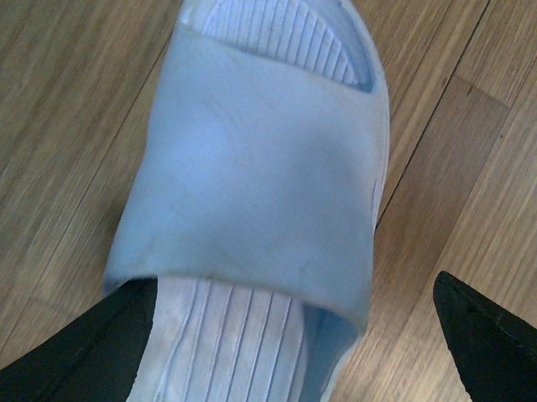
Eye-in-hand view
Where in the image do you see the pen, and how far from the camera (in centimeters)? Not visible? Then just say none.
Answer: none
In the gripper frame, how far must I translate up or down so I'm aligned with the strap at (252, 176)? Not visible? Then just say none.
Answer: 3.0 centimetres up
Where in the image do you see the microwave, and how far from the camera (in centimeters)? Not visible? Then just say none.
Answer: none
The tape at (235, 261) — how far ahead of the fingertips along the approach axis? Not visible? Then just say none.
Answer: none
